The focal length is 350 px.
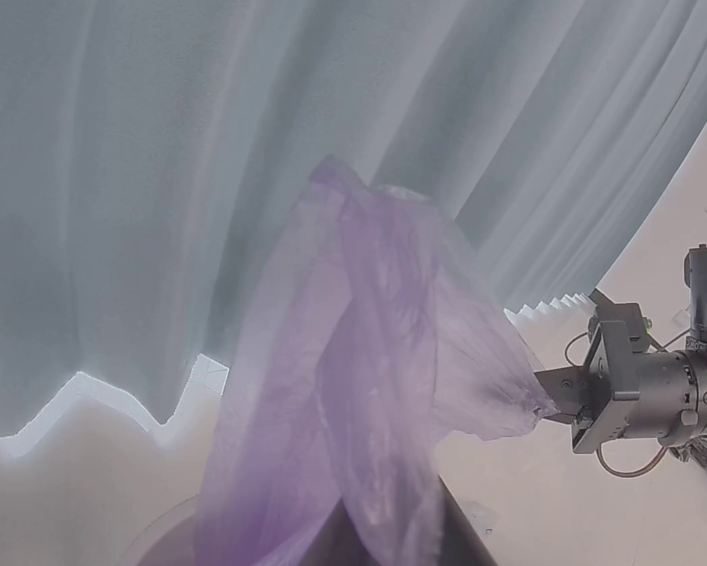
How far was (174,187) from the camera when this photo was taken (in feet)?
0.789

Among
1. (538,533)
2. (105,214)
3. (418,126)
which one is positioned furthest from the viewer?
(538,533)

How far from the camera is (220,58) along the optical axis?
0.198 meters

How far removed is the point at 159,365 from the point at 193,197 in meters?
0.207

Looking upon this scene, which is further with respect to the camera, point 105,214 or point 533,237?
point 533,237

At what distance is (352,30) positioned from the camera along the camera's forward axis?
11.27 inches

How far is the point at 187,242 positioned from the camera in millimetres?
278

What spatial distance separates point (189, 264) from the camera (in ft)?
0.987

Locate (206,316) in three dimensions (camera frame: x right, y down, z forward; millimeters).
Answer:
(-197, 45, 452)

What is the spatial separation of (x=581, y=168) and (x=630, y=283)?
59.34 inches

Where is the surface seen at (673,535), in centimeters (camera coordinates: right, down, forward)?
(84.0, 69.2, 56.8)

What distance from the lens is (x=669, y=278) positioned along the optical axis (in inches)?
62.15

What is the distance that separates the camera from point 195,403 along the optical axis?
52.0 cm

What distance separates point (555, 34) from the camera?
36.2 cm

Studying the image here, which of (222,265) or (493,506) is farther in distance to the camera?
(493,506)

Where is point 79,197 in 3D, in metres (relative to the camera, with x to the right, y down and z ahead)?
(-0.236, -0.072, 0.255)

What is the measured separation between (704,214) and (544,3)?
203.3cm

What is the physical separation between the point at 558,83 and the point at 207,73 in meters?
0.582

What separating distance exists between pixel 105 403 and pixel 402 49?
563 millimetres

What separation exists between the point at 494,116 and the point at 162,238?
16.82 inches

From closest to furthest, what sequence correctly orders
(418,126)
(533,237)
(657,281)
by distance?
(418,126) < (533,237) < (657,281)

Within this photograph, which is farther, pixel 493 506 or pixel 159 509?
pixel 493 506

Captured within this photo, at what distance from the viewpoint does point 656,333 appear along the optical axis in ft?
5.444
